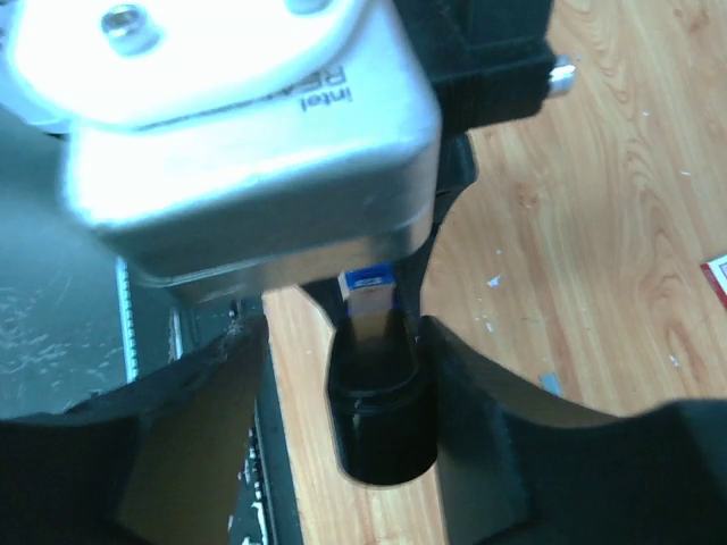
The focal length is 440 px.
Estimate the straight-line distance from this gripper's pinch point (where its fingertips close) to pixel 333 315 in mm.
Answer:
30

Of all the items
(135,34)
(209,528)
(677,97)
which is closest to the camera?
(135,34)

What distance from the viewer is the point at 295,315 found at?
443 millimetres

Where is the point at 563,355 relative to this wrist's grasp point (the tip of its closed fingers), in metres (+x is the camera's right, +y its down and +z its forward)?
(0.186, 0.057, 0.238)

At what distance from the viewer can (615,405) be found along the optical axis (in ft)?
1.224

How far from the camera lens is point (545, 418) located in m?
0.066

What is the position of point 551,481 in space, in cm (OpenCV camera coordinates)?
(2.4, 2.6, 5.4)

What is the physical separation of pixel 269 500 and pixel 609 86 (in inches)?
20.13

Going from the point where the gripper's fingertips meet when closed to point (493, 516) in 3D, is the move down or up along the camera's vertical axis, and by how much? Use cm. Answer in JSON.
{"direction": "down", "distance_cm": 2.1}

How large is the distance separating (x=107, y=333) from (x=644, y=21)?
630mm

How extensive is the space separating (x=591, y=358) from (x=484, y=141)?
0.731 ft

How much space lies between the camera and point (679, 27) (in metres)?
0.408

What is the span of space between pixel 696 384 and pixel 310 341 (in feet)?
1.107

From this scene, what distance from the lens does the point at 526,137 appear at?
0.422m

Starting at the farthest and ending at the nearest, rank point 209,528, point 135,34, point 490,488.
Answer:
point 209,528 → point 490,488 → point 135,34

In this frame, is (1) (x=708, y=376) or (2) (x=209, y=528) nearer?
(2) (x=209, y=528)

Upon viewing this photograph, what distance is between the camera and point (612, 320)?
383 mm

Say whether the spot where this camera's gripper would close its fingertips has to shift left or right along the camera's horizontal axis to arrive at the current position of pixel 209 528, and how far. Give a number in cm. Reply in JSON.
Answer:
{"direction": "left", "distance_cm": 2.6}

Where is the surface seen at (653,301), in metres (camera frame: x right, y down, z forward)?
(0.254, 0.028, 0.379)

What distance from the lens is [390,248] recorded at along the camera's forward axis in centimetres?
6.5

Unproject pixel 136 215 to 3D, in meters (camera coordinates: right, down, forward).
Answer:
(-0.024, -0.006, 0.046)

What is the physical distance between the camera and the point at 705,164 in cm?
38.6

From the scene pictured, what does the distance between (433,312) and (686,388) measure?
0.218 m

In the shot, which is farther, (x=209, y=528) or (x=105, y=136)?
(x=209, y=528)

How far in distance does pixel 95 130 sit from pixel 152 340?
0.468 meters

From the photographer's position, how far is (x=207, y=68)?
0.048 m

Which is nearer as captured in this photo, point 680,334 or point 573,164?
point 680,334
